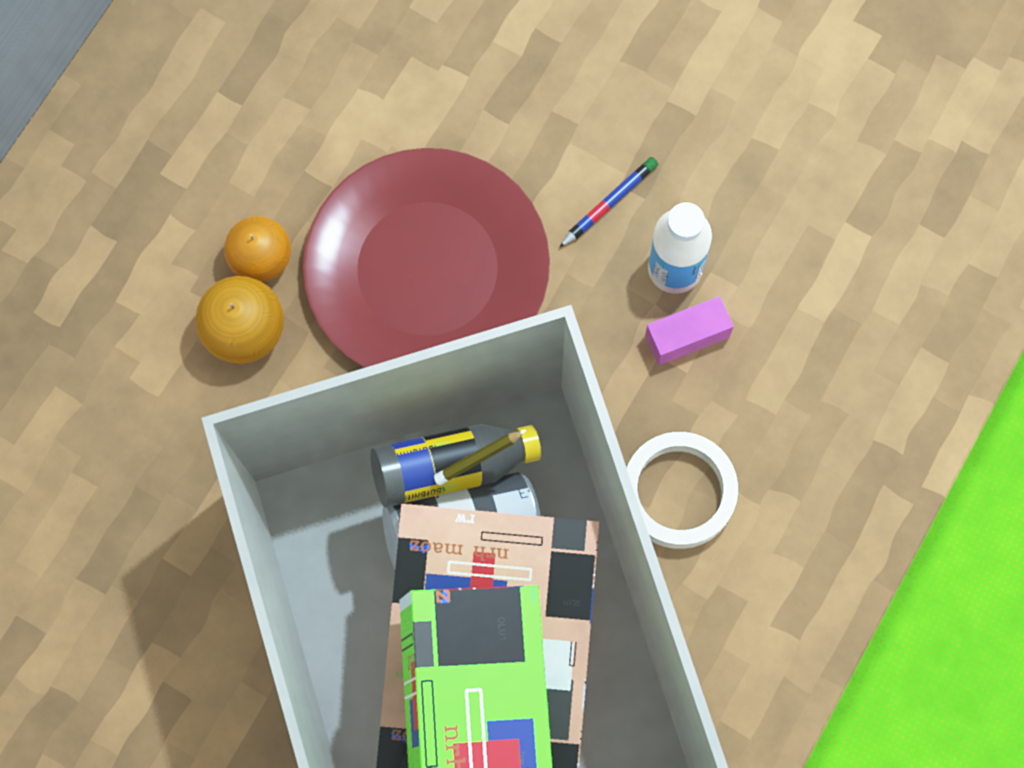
> i need the depth for the bottle at pixel 679,249
Approximately 5.1 ft
> Which of the marker at pixel 610,200 and the pencil at pixel 477,457 is at the front, depth-wise?
The pencil
> Say the depth of the block at pixel 689,330.
Approximately 5.2 ft
